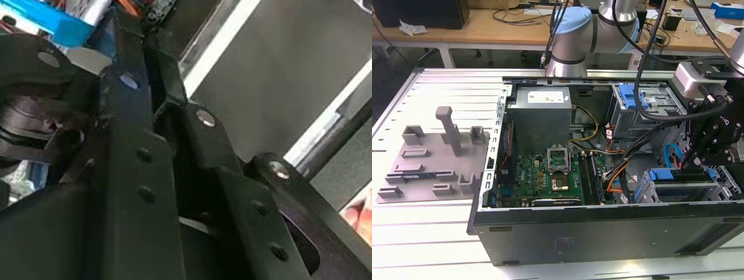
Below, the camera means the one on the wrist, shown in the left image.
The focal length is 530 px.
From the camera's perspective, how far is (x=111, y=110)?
105mm

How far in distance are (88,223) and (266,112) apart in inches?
6.79

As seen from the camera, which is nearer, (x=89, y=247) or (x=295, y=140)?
(x=89, y=247)

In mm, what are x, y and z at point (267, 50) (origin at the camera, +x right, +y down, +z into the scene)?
(39, -44, 265)

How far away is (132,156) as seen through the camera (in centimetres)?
8.9

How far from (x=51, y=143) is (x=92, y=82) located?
0.018m

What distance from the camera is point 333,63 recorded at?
0.664 feet

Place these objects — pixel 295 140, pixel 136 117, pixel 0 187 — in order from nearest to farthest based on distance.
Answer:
pixel 136 117 < pixel 295 140 < pixel 0 187

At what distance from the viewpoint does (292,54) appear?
23.9 cm

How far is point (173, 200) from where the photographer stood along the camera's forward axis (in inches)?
3.35

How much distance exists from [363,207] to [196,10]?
325mm

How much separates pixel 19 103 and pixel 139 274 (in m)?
0.049

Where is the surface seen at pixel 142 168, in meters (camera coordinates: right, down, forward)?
(-0.007, 0.005, 0.087)

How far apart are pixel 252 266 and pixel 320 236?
0.034m

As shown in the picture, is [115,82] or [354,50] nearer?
[115,82]

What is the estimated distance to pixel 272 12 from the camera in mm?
275

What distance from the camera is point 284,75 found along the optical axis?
0.238 meters

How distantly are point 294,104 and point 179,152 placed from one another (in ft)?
0.360

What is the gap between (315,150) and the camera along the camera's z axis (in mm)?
183

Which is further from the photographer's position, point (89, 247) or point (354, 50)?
point (354, 50)

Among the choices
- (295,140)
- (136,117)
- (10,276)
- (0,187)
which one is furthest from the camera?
(0,187)

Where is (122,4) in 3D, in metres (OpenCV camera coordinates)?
(-0.020, -0.042, 0.159)

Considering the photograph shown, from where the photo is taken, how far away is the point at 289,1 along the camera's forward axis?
10.31 inches
